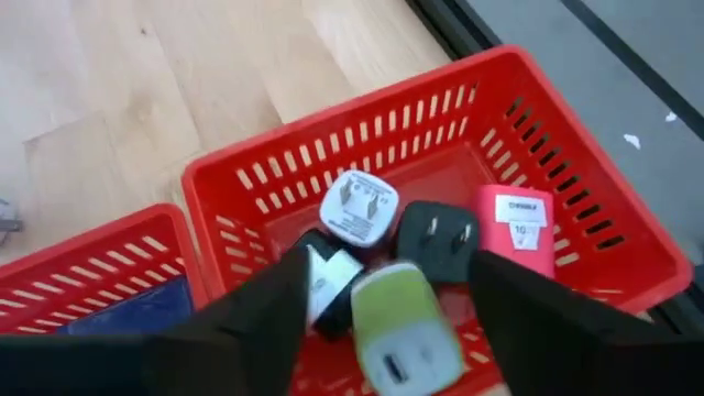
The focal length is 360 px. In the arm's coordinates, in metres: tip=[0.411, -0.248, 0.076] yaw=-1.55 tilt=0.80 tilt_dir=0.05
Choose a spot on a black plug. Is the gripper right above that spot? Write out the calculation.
Black plug: at (437, 238)
Where the gripper would land: (386, 265)
Offset right in the picture ≈ 0.019 m
Offset up in the picture ≈ 0.014 m
Picture right, in the arm's axes = (cos(yaw), sin(yaw)) = (cos(-1.55), sin(-1.55)) = (0.021, -1.000)
Picture up, in the arm's axes = (-sin(yaw), cos(yaw)) = (1.000, 0.021)
Move = offset right × picture right + offset up × picture up = 0.019 × (0.021, -1.000) + 0.014 × (1.000, 0.021) = (0.014, -0.019) m
Target = tip + move = (0.411, -0.248) + (0.014, -0.019) = (0.425, -0.267) m
Length of the move = √(0.014² + (-0.019)²) = 0.024 m
Lined up (within 0.02 m)? 0.024 ≥ 0.02, so no
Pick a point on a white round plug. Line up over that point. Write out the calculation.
White round plug: at (359, 210)
Where the gripper would land: (386, 265)
Offset right in the picture ≈ -0.008 m
Offset up in the picture ≈ 0.025 m
Picture right, in the arm's axes = (cos(yaw), sin(yaw)) = (cos(-1.55), sin(-1.55)) = (0.021, -1.000)
Picture up, in the arm's axes = (-sin(yaw), cos(yaw)) = (1.000, 0.021)
Move = offset right × picture right + offset up × picture up = -0.008 × (0.021, -1.000) + 0.025 × (1.000, 0.021) = (0.025, 0.009) m
Target = tip + move = (0.411, -0.248) + (0.025, 0.009) = (0.436, -0.239) m
Length of the move = √(0.025² + 0.009²) = 0.027 m
Already lined up (within 0.02 m)? 0.027 ≥ 0.02, so no
